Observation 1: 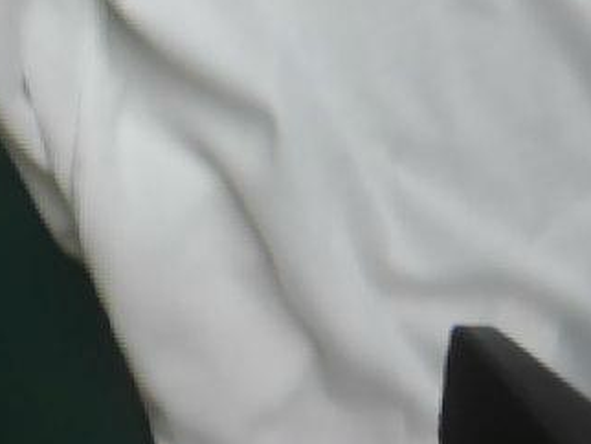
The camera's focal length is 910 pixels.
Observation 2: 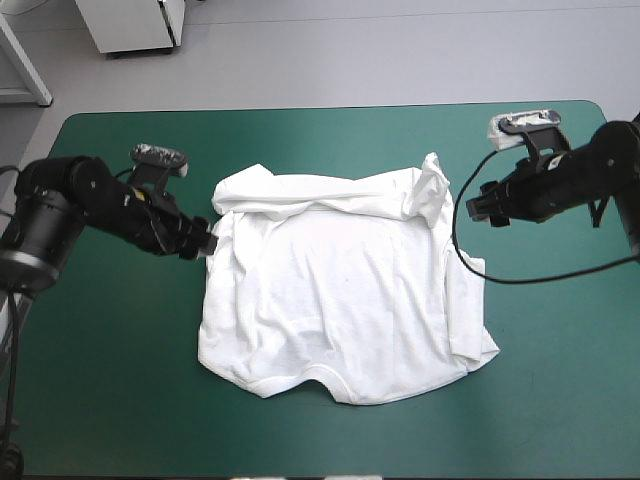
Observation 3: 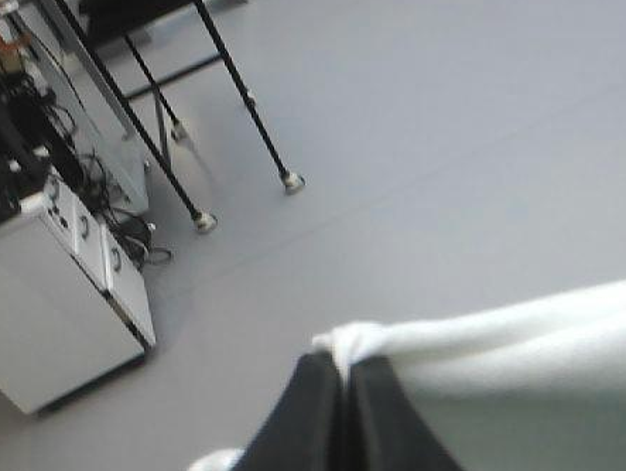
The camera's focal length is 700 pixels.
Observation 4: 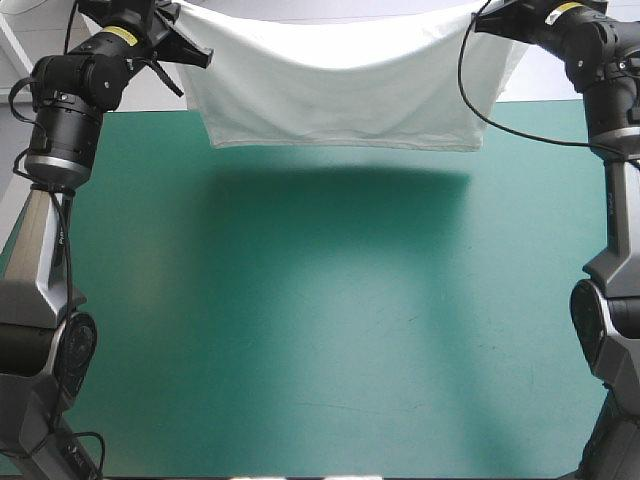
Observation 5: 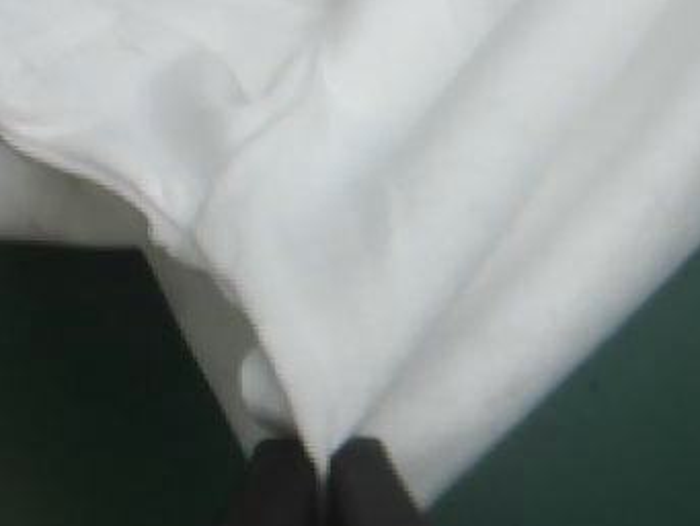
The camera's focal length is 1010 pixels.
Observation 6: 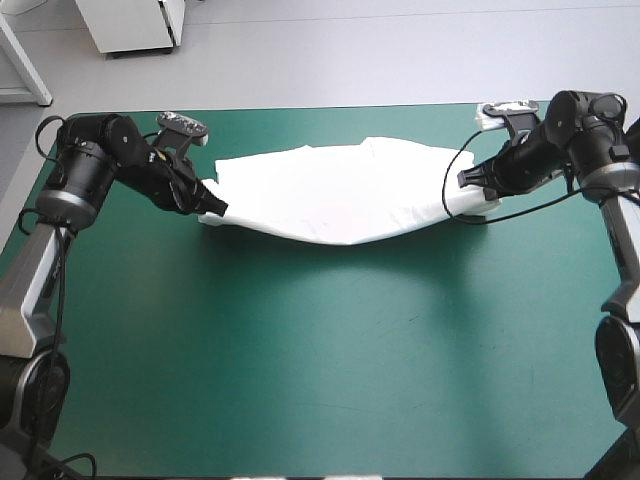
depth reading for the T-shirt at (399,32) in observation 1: 30.0 centimetres
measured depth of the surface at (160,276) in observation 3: 249.2 centimetres
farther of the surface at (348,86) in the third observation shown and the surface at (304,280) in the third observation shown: The surface at (348,86) in the third observation shown
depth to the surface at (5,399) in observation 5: 26.8 centimetres
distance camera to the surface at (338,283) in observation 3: 206.0 centimetres
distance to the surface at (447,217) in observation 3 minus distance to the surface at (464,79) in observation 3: -64.5 centimetres
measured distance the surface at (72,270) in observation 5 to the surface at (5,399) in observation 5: 3.8 centimetres
